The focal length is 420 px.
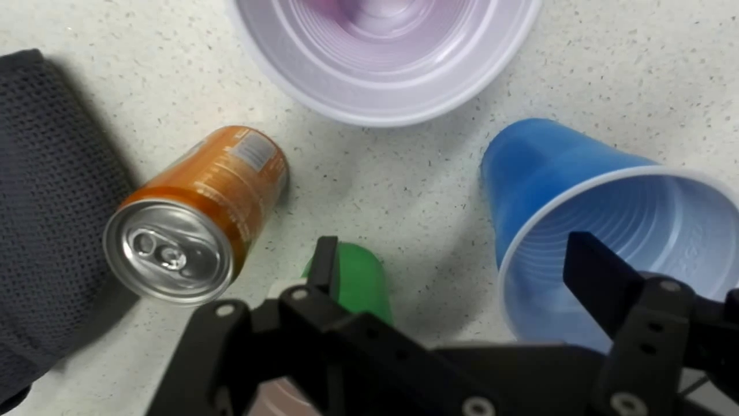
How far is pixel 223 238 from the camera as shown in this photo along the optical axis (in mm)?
175

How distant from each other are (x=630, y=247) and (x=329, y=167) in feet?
0.56

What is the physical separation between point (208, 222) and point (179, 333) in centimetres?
20.8

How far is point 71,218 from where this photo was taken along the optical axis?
0.803 ft

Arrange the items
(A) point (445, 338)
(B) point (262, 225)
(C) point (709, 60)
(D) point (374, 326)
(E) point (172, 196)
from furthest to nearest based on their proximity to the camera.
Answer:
(A) point (445, 338) → (C) point (709, 60) → (B) point (262, 225) → (E) point (172, 196) → (D) point (374, 326)

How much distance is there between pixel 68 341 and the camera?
27.6cm

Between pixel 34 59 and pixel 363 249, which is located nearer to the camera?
pixel 34 59

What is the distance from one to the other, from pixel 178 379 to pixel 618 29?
0.26 meters

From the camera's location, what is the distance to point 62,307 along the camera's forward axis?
0.856 ft

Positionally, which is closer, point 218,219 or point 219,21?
point 218,219

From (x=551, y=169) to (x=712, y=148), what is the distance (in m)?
0.17

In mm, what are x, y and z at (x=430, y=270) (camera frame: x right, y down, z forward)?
(42, 44, 302)

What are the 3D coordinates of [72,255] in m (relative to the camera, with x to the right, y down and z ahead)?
(-0.177, 0.028, 0.250)

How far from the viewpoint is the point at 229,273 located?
183 mm

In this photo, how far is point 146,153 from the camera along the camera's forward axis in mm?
266

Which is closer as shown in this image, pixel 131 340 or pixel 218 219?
pixel 218 219

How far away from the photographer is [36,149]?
227 mm

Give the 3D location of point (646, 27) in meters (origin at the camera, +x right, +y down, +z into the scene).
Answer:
(0.148, -0.098, 0.229)

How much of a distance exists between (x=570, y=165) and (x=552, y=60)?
10.4 centimetres

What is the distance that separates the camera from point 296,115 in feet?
0.83

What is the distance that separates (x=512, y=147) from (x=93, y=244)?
0.801 feet

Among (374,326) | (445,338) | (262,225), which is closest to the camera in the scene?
(374,326)

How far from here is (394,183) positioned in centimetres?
27.3
